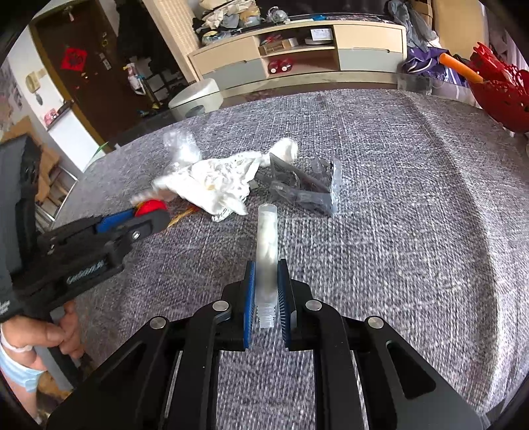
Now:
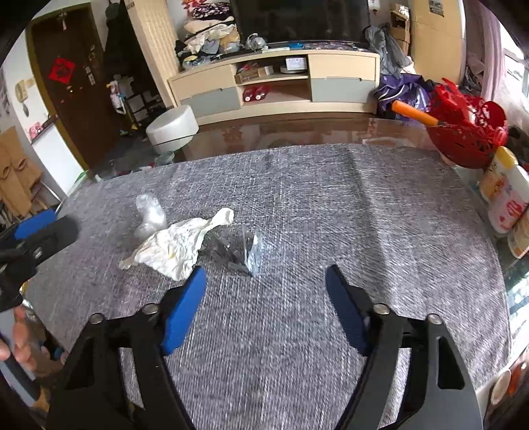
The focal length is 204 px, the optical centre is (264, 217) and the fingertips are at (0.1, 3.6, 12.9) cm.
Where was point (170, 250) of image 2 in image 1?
[208, 182]
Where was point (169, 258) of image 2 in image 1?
[206, 190]
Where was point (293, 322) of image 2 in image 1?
[392, 276]
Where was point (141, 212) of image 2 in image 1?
[170, 151]
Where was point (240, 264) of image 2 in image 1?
[321, 193]
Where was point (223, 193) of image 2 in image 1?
[274, 131]
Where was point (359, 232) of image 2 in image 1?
[441, 170]
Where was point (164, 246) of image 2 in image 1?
[200, 177]
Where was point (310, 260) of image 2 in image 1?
[399, 197]
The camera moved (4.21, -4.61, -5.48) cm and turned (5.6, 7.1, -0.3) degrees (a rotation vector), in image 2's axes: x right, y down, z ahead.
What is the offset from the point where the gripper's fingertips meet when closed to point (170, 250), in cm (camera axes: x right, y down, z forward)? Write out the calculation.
Same point in image 1: (208, 182)
Lens distortion: too large to triangulate
Depth ≈ 20.1 cm
Right of the camera ≈ -10.0 cm
Down from the camera ≈ 3.5 cm
Offset = (right, down, depth) − fingertips = (-10.0, 3.5, 20.1) − (0.1, 3.6, 12.9) = (-10.1, -0.1, 7.2) cm
Would closing now pinch that exact spot? no
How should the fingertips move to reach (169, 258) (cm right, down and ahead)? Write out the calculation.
Same point in image 1: (206, 190)
Lens distortion: too large to triangulate
Depth ≈ 19.4 cm
Right of the camera ≈ -9.8 cm
Down from the camera ≈ 4.3 cm
Offset = (right, down, depth) − fingertips = (-9.8, 4.3, 19.4) − (0.1, 3.6, 12.9) = (-9.9, 0.7, 6.5) cm
Would closing now pinch that exact spot? no
